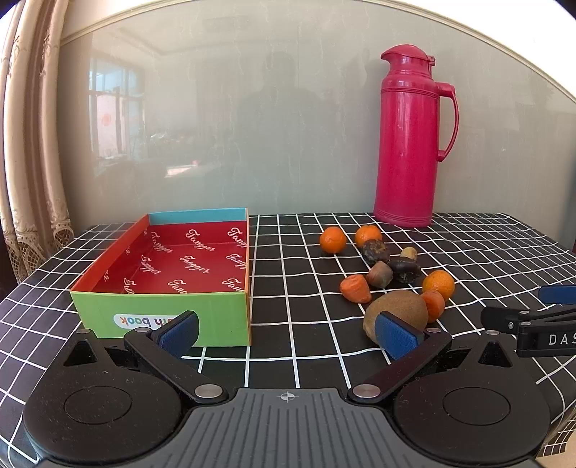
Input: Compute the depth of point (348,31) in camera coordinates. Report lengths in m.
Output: Depth: 0.444 m.
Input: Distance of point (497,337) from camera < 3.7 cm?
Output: No
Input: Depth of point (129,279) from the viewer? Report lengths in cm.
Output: That's 30.7 cm.
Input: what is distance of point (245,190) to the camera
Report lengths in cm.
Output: Its depth is about 58.0 cm.
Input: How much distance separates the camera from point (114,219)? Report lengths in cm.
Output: Estimated at 57.5 cm.
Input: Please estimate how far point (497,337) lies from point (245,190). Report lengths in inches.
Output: Looks like 22.1 in.
